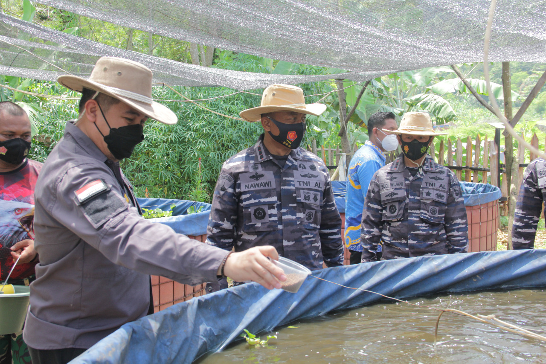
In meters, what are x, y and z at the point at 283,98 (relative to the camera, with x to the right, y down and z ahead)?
(0.07, -0.52, 2.63)

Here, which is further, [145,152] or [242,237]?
[145,152]

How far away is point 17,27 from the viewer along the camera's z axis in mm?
3773

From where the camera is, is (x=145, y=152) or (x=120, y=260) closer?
(x=120, y=260)

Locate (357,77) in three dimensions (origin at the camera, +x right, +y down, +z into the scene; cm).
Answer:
(98, -122, 490)

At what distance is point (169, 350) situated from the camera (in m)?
1.58

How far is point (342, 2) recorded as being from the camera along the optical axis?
290cm

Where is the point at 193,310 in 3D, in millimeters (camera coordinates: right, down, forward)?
(-332, 535, 1756)

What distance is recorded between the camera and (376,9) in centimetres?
299

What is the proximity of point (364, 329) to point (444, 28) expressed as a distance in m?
2.34

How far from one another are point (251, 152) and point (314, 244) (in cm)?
70

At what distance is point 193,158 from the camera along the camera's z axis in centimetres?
830

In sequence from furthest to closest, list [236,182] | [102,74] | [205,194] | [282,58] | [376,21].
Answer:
[205,194]
[282,58]
[376,21]
[236,182]
[102,74]

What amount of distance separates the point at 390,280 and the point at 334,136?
11850 millimetres

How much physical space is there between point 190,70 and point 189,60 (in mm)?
13602

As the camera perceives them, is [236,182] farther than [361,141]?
No

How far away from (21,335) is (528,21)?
12.2 feet

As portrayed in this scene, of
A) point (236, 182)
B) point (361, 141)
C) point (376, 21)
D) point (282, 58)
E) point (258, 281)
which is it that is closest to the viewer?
point (258, 281)

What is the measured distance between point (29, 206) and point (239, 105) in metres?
6.40

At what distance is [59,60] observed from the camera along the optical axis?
4.70 meters

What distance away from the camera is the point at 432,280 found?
254 cm

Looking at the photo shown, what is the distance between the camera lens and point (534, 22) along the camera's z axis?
288 cm

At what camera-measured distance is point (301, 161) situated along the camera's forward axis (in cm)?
271
